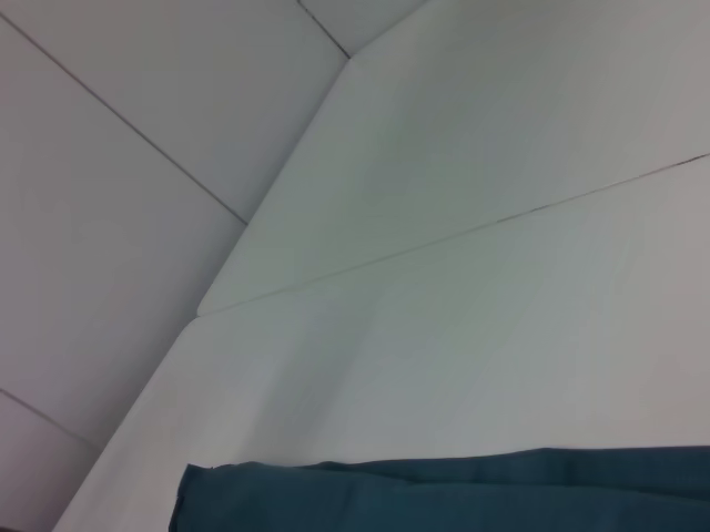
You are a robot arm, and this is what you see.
Which is more close to camera, the table at pixel [444, 367] or the surface at [255, 191]?
A: the surface at [255, 191]
B: the table at pixel [444, 367]
Answer:
B
So how far away from us is the surface at [682, 353] in this picture?
A: 31.6 cm
B: 15.8 cm
C: 22.3 cm
D: 11.1 cm
Answer:
A
Range to the surface at [9, 49]?
A: 23.0 cm
B: 45.1 cm
C: 172.9 cm
D: 88.3 cm
Answer:
D
How long would a straight line from the table at pixel [444, 367] to the surface at [255, 191] be?
A: 144.2 cm
B: 70.9 cm
C: 17.1 cm
D: 34.9 cm
Answer:
B
Could you estimate how far the surface at [655, 69] is from the camera?
A: 92.4 cm
B: 48.1 cm
C: 25.1 cm
D: 13.1 cm
Answer:
B
What is the depth value of the surface at [113, 146]?
A: 55.0 cm
B: 31.6 cm
C: 95.7 cm
Answer:
C
Where along the depth axis is the surface at [206, 180], counting from the camera?
A: 160.0 cm
B: 103.8 cm
C: 67.3 cm
Answer:
B
